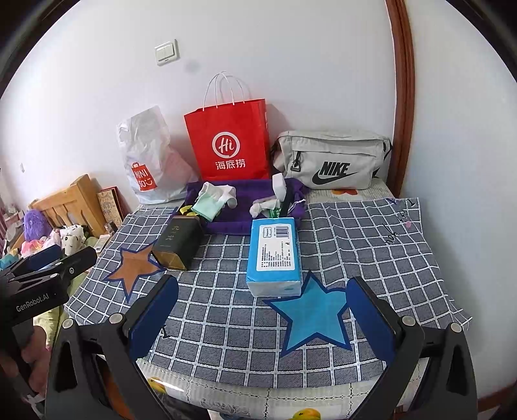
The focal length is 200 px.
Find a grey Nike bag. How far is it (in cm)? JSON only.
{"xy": [325, 161], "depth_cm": 53.6}
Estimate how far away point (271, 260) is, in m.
0.335
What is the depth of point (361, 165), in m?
0.528
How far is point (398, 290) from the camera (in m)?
0.300
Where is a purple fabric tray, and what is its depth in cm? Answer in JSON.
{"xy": [248, 193], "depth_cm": 60.5}
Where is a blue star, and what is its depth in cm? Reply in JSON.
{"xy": [313, 314], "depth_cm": 30.0}
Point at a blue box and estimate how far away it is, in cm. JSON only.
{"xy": [273, 273], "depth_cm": 31.5}
